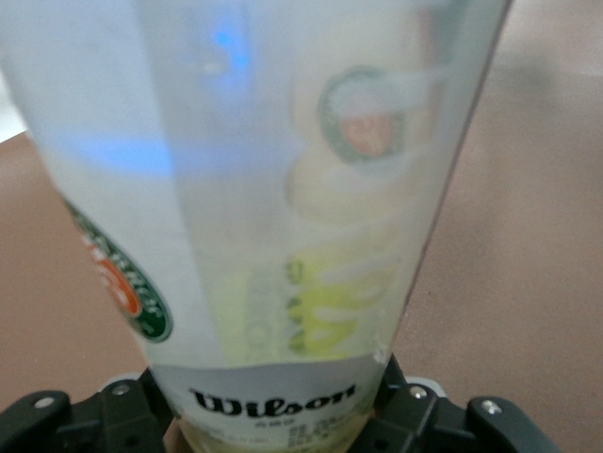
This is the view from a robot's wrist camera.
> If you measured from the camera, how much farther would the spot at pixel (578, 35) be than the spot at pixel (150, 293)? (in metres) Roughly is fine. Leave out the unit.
0.41
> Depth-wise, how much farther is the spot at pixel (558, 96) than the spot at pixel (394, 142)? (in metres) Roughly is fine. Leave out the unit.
0.29
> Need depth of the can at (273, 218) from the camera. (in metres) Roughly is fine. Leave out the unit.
0.06
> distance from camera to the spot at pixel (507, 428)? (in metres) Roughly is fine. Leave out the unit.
0.08
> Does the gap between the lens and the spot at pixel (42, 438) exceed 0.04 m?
yes
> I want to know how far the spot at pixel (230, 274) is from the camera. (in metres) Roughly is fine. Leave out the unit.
0.06
